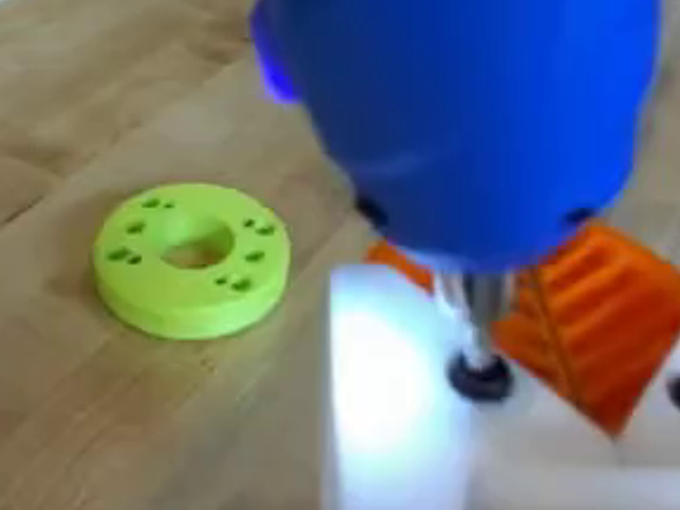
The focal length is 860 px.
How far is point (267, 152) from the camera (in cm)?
49.3
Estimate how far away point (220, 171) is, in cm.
47.6
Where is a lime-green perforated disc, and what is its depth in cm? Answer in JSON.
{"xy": [190, 246], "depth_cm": 41.4}
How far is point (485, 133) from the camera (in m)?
0.100
